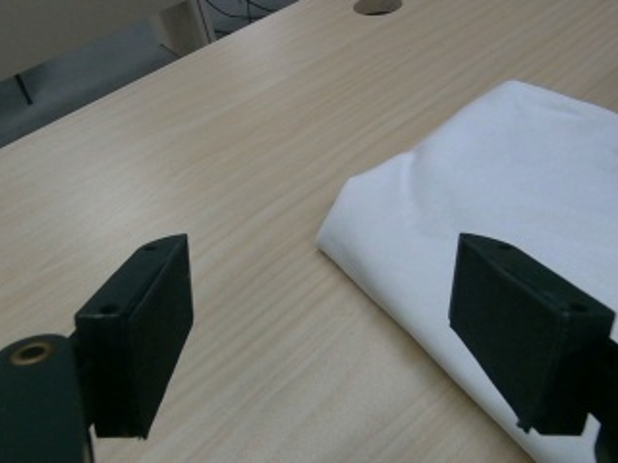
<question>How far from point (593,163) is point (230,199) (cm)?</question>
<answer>roughly 20.3cm</answer>
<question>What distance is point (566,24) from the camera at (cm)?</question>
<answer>roughly 36.2cm</answer>
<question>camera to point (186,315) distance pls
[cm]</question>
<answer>roughly 9.5cm</answer>
